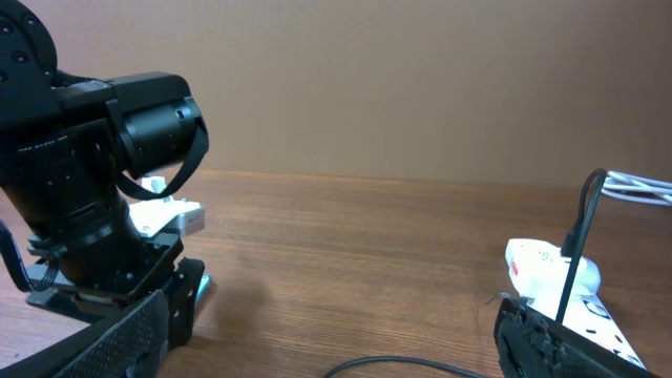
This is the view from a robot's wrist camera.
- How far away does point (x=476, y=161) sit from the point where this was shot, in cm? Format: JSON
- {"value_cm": 60.0}
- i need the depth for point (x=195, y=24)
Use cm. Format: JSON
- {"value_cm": 58.2}
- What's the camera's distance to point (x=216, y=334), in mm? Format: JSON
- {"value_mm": 321}
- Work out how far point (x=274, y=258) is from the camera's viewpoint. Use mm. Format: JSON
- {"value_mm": 425}
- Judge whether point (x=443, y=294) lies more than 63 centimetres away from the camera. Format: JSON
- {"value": false}
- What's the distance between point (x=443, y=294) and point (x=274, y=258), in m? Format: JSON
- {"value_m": 0.202}
